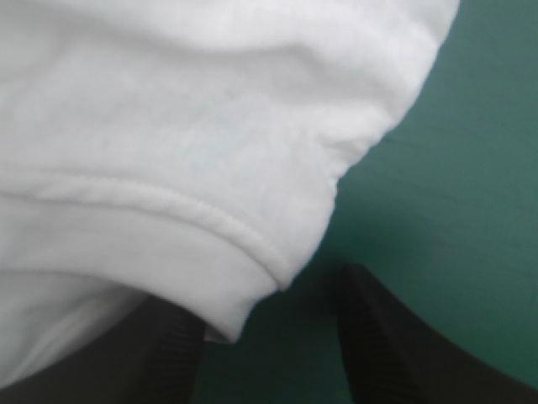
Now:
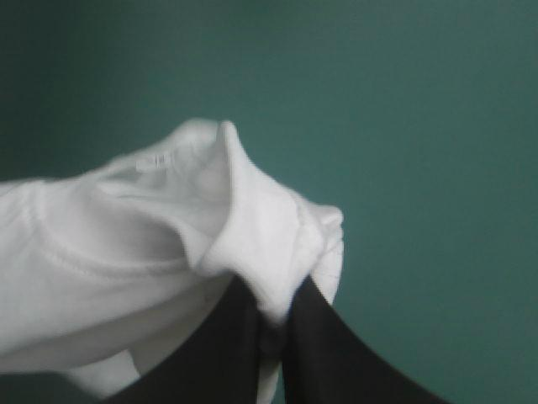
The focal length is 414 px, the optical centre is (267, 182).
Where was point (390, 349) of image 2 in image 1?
out of view
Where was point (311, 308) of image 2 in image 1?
on the gripper
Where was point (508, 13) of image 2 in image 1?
out of view
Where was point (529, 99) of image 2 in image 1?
out of view
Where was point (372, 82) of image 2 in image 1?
out of view
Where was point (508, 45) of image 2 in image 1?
out of view
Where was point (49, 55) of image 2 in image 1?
out of view
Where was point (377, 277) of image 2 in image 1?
out of view
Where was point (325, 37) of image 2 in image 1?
out of view
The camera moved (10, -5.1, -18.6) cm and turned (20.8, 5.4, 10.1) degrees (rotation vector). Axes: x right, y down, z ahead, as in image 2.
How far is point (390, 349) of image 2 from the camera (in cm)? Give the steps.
Match in image 1: out of view, so can't triangulate
Estimated depth ≈ 31.9 cm
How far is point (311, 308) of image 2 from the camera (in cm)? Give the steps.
Match in image 1: it moves with the camera, so can't triangulate
Estimated depth ≈ 9.2 cm
